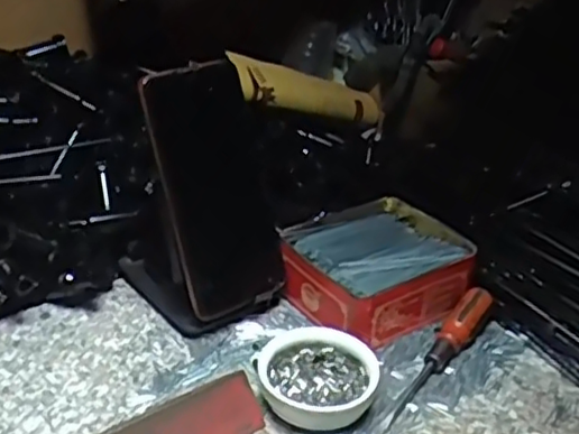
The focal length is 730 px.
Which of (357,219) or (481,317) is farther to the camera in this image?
(357,219)

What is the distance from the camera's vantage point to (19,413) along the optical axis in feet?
1.442

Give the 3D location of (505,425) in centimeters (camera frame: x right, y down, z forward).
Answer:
(13.2, 12.8, 45.7)

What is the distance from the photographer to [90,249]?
51.1 centimetres

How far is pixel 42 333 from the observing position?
50.5cm

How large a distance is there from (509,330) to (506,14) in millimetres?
386

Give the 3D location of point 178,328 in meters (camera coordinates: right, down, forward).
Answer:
(-0.077, 0.077, 0.513)

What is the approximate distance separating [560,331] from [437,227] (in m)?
0.118

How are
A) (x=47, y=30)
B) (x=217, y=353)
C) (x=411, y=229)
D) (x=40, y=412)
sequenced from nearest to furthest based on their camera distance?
(x=40, y=412) → (x=217, y=353) → (x=411, y=229) → (x=47, y=30)

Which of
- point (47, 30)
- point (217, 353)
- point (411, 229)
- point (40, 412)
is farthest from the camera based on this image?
point (47, 30)

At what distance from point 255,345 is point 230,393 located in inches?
2.73

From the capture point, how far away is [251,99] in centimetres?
69.2

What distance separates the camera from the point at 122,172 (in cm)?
59.7

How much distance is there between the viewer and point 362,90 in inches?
32.76

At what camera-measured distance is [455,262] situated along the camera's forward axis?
537 millimetres

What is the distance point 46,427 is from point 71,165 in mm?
214

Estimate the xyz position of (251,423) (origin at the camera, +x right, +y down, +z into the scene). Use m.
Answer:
(-0.022, 0.122, 0.438)

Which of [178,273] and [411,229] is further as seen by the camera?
[411,229]

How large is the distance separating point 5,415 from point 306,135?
0.427 m

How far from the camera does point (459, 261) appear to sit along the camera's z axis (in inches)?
21.10

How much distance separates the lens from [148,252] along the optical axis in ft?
1.848

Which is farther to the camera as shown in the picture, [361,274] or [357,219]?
[357,219]

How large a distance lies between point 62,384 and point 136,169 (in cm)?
19.4
